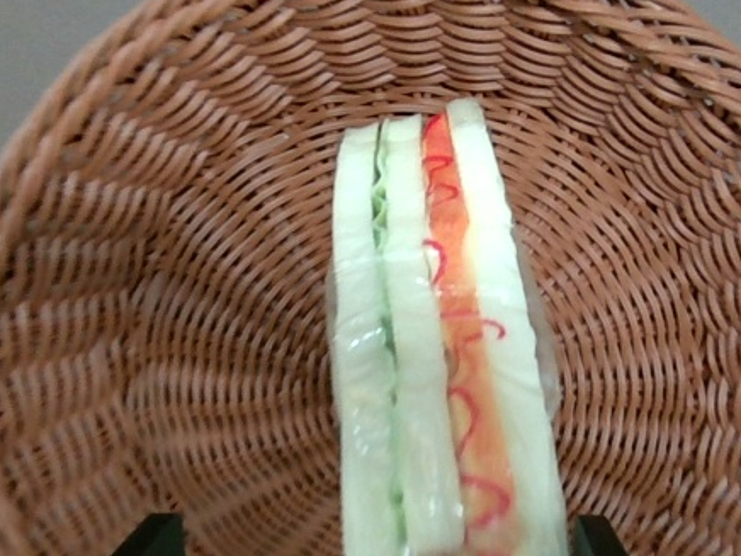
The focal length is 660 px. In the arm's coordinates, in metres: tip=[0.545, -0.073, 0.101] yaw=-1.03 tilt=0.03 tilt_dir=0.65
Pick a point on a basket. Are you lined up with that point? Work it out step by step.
Basket: pixel (140, 335)
Where the gripper would land: (384, 526)
Gap right in the picture ≈ -0.099 m
Gap up in the picture ≈ 0.034 m
Picture right, in the arm's axes = (cos(yaw), sin(yaw)) = (cos(-1.03), sin(-1.03)) = (0.515, -0.857)
Picture up, in the arm's axes = (-sin(yaw), cos(yaw)) = (0.857, 0.515)
Move = gap right * picture right + gap up * picture up = -0.099 * (0.515, -0.857) + 0.034 * (0.857, 0.515) = (-0.022, 0.102) m
New position = tip + move = (0.545, -0.073) + (-0.022, 0.102) = (0.523, 0.029) m
Distance to move = sqrt((-0.022)^2 + 0.102^2) = 0.104 m
Lined up (within 0.02 m)? 0.104 >= 0.02, so no
